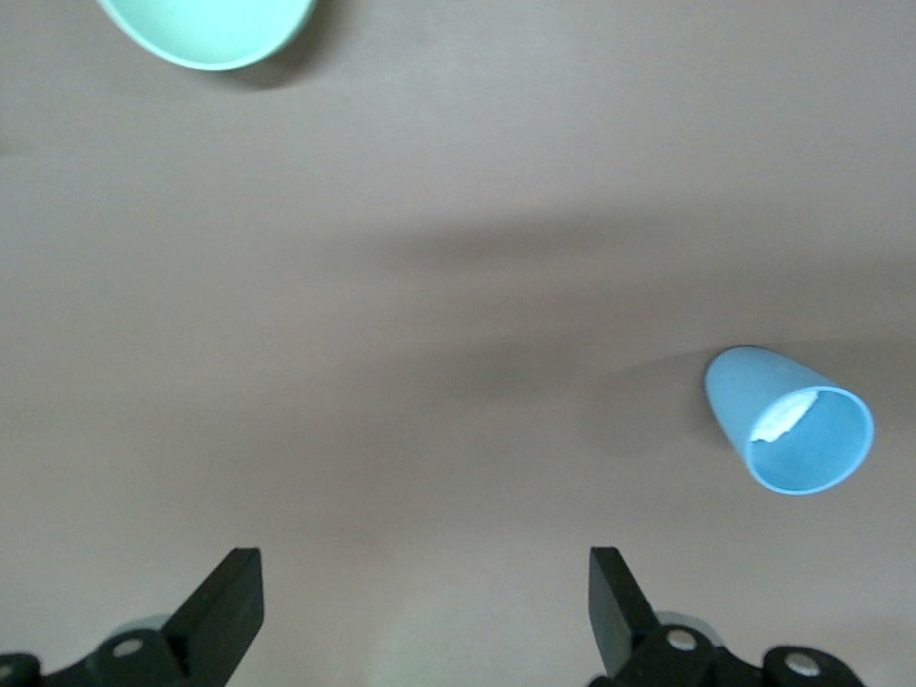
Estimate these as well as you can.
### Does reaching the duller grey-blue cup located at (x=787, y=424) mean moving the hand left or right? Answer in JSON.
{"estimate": "right"}

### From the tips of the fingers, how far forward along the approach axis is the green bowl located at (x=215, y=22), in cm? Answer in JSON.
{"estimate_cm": 20.4}

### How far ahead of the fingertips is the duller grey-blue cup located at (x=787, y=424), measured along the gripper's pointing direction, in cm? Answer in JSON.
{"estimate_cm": 24.6}

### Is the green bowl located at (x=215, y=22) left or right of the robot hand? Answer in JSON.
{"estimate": "left"}

